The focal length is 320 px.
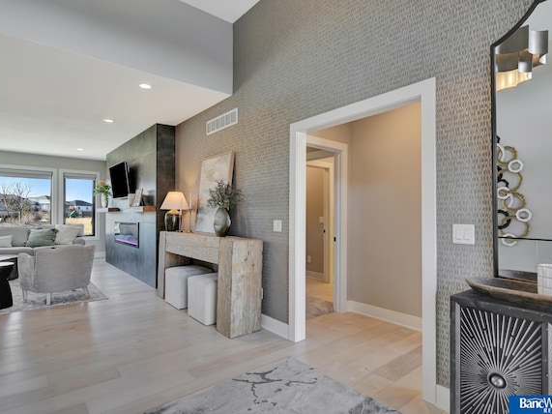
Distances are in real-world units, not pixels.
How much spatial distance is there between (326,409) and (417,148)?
2.67m

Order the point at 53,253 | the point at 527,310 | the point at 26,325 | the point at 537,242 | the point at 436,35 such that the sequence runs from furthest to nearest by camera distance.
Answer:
the point at 53,253
the point at 26,325
the point at 436,35
the point at 537,242
the point at 527,310

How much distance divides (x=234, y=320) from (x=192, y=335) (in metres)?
0.46

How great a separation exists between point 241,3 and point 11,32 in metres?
2.32

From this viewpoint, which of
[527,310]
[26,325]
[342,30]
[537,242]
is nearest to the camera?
[527,310]

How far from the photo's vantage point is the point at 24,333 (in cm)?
316

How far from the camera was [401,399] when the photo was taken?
2.09 metres

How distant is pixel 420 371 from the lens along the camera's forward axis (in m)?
2.45

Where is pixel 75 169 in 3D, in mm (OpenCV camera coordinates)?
(-5217, -969, 8138)

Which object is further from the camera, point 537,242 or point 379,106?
point 379,106

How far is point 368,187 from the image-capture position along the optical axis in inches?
152

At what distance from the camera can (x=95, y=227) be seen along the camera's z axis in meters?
8.53

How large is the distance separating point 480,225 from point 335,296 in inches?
95.2

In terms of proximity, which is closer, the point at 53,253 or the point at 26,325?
the point at 26,325

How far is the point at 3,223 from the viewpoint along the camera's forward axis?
734cm

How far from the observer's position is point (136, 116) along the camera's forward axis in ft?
15.6

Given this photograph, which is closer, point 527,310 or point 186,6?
point 527,310

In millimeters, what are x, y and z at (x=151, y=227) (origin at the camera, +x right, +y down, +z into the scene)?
(-2097, 350, 5269)

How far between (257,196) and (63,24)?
2.42 meters

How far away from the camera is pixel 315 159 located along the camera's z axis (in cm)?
473

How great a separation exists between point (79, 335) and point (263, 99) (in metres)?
3.12

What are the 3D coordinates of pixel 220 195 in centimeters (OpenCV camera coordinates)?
(-65, -13, 373)

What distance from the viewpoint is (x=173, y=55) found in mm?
3479
